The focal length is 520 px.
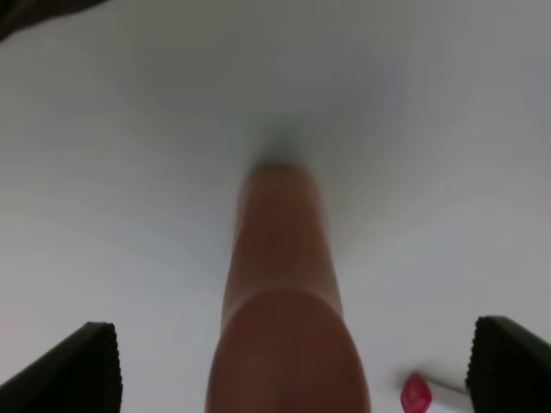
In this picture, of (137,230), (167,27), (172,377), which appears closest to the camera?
(167,27)

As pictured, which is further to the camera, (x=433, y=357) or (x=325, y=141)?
(x=433, y=357)

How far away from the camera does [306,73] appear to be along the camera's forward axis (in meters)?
0.16

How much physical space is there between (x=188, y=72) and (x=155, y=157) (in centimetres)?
3.0

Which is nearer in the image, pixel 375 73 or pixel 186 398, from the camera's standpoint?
pixel 375 73

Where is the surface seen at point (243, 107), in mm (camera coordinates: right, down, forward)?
(-10, -31, 167)

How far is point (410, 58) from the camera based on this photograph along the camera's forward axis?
0.16 meters

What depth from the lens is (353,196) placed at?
0.18 m

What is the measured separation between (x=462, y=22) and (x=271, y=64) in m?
0.06

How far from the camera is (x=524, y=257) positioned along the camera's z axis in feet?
0.61

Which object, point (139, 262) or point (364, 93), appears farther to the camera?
point (139, 262)

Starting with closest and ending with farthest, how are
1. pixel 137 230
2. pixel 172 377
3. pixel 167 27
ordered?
1. pixel 167 27
2. pixel 137 230
3. pixel 172 377

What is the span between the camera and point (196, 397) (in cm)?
20.7

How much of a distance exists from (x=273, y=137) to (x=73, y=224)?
0.07m

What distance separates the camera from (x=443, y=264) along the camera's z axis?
186 mm

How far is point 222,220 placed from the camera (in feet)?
0.59

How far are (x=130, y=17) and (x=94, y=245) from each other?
3.05 inches

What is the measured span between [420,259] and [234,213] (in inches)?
2.66

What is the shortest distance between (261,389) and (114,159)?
0.360 ft

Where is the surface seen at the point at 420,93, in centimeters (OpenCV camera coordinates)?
(4.6, -3.5, 16.6)

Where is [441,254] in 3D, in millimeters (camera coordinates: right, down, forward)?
(58, 18, 185)

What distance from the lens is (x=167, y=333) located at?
19.7 cm

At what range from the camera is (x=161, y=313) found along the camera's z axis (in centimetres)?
19.3
